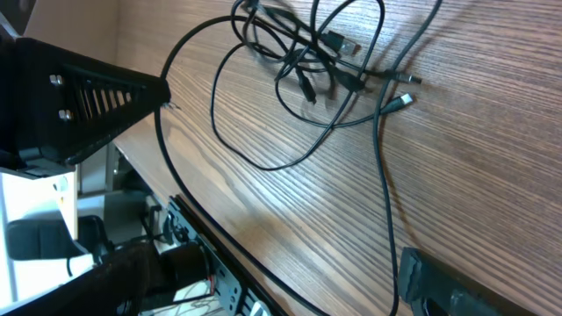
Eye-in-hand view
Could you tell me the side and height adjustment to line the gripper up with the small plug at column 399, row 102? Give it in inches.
Right: 4.1 inches; up: 0.5 inches.
